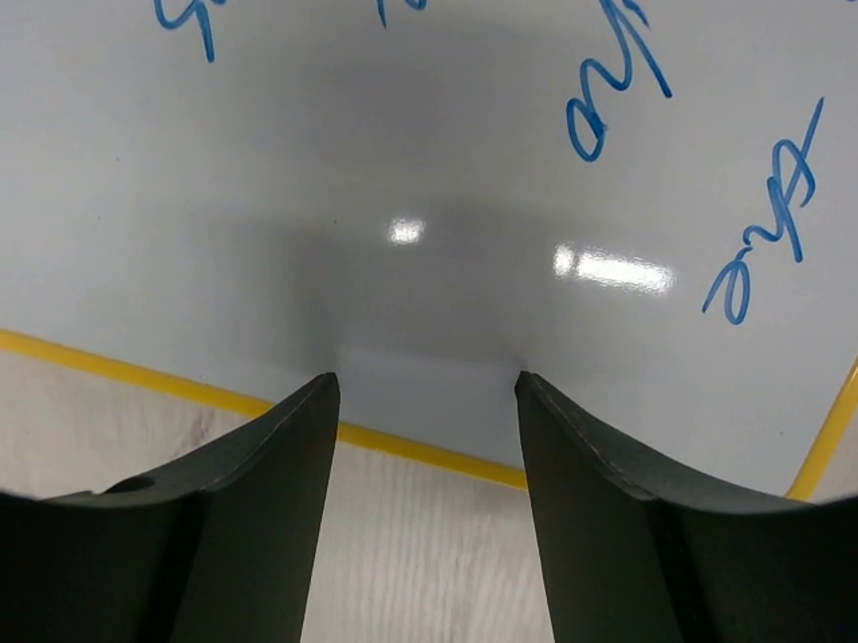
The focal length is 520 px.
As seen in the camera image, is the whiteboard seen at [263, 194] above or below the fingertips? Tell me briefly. In the camera image, the whiteboard seen at [263, 194] is above the fingertips.
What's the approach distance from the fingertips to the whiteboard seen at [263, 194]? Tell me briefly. Around 4.1cm forward.
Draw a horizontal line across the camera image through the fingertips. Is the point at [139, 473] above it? No.
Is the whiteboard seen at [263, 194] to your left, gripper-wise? Yes
